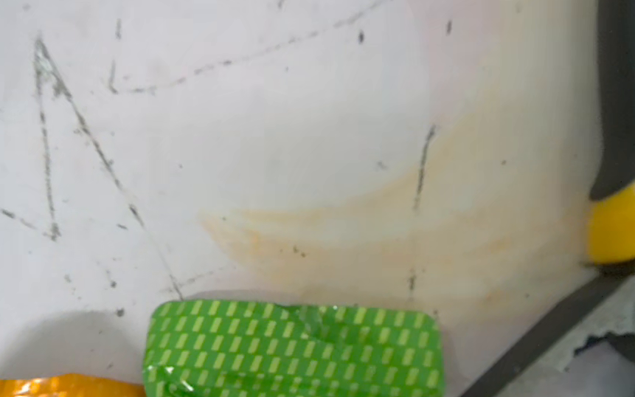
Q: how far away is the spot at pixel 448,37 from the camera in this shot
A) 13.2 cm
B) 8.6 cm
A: A) 13.2 cm
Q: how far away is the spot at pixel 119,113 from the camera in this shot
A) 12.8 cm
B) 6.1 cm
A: A) 12.8 cm
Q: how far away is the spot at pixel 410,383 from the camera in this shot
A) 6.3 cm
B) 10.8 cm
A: B) 10.8 cm
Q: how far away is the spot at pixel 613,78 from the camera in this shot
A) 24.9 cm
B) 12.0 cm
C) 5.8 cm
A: B) 12.0 cm
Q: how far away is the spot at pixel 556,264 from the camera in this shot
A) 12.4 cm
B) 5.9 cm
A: A) 12.4 cm
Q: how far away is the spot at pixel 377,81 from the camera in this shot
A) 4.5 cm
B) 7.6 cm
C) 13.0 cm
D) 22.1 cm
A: C) 13.0 cm
